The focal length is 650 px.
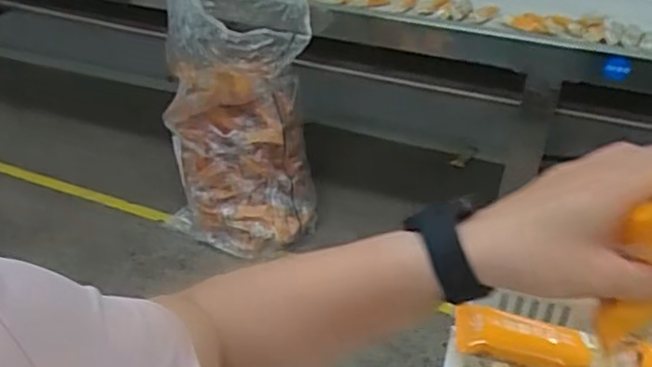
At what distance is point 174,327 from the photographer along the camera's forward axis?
33.8 cm

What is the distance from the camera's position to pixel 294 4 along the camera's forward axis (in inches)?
63.60

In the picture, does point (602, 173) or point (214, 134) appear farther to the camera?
point (214, 134)

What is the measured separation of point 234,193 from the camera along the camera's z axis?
1760mm

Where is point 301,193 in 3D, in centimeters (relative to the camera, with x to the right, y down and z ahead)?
(-7.3, 3.0, 190.6)

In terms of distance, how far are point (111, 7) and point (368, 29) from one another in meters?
0.769

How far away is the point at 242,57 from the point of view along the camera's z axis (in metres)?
1.556

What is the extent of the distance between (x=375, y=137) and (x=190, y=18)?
1065mm

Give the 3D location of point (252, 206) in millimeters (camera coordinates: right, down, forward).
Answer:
(-205, 65, 1788)

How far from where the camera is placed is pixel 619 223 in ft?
1.095

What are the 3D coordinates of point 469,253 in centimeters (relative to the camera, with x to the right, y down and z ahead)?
(7.7, 3.8, 36.0)

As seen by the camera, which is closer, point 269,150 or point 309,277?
point 309,277

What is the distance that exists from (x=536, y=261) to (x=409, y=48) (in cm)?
132.1

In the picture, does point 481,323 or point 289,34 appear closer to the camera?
point 481,323

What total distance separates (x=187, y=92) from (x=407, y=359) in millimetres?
898

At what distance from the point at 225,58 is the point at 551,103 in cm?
78.3

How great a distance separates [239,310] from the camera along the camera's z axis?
0.394 metres

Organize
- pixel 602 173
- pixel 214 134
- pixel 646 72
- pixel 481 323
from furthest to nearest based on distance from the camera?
1. pixel 214 134
2. pixel 646 72
3. pixel 481 323
4. pixel 602 173

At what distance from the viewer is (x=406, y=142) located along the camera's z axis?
239.1 cm

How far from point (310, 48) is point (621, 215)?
140.2 centimetres

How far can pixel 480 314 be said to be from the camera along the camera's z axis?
0.498 m

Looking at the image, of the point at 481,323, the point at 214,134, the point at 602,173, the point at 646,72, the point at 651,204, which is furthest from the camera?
the point at 214,134

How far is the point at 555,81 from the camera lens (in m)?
1.507
